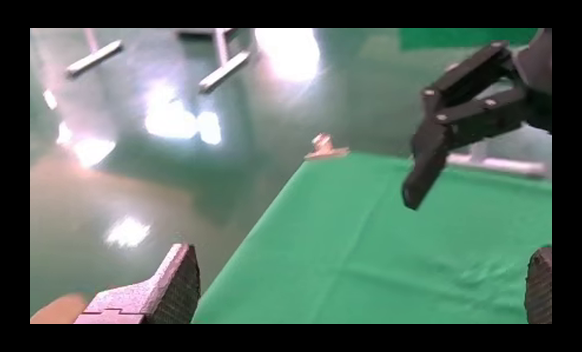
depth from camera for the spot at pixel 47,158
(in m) About 2.56 metres.
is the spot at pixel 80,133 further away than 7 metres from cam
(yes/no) no
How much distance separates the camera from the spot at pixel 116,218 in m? Maybe 2.13 metres.
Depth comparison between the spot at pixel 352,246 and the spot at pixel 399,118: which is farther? I'd go with the spot at pixel 399,118.
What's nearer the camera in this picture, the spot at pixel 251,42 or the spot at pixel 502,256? Looks like the spot at pixel 502,256.
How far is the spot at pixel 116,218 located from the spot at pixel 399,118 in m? Best guess: 1.38 metres.
